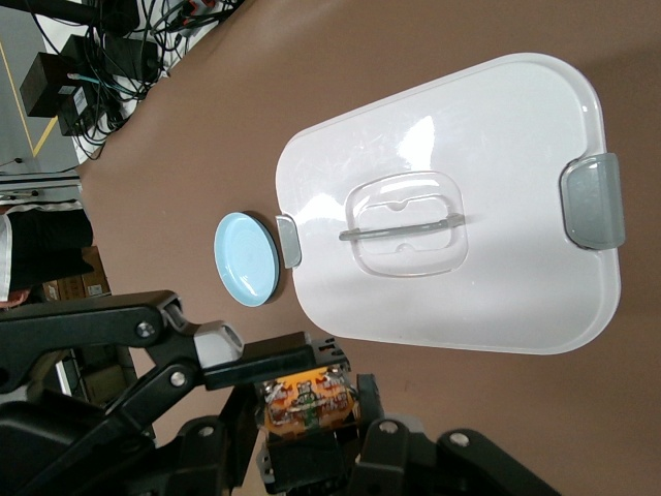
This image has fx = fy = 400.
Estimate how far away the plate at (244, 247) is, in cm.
76.7
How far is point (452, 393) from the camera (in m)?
0.56
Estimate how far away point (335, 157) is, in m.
0.41
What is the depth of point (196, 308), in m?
0.96
